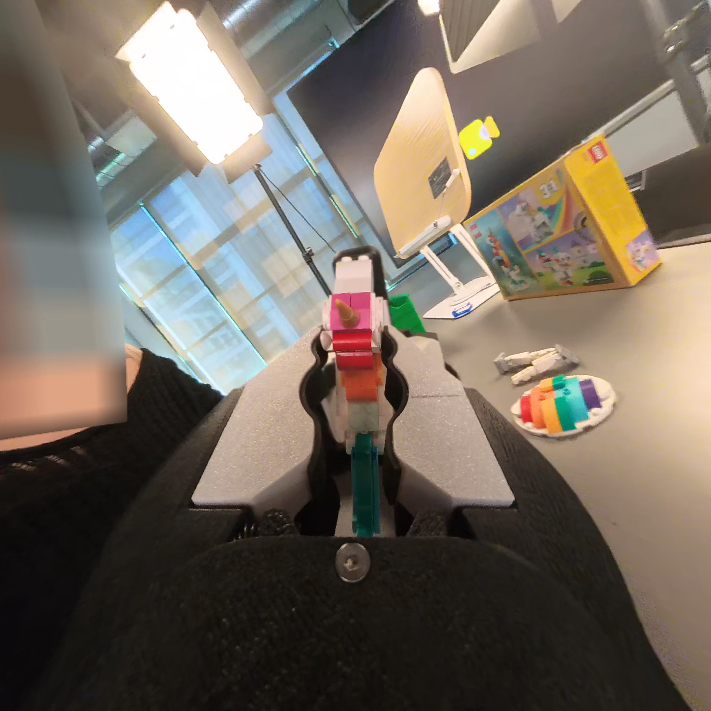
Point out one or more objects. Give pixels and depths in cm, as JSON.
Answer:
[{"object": "yellow toy box", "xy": [569, 223], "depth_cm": 30.4}, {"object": "unicorn", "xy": [356, 369], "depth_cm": 13.4}, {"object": "white stand", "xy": [423, 161], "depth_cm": 53.9}]

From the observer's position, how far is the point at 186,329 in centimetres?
310.2

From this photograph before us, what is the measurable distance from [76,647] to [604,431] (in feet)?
0.764

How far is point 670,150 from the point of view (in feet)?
8.669

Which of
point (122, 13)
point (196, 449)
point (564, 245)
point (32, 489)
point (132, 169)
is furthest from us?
point (132, 169)

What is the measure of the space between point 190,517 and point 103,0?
3.100m

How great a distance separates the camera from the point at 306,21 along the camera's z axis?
8.010 ft

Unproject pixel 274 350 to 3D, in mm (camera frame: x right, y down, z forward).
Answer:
(-858, -53, 3147)

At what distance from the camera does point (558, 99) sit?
1355 millimetres

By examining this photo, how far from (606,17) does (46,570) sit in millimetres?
2306

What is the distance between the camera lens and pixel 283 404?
89 mm

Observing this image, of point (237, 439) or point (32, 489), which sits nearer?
point (237, 439)

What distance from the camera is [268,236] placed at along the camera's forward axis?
2.881 meters

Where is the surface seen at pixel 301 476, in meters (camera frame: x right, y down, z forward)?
(-0.013, 0.028, 0.070)

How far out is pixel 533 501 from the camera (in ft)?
0.206

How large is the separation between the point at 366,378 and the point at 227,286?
10.556 feet

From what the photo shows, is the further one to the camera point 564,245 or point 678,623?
point 564,245

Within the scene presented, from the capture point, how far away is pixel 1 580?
16.3cm
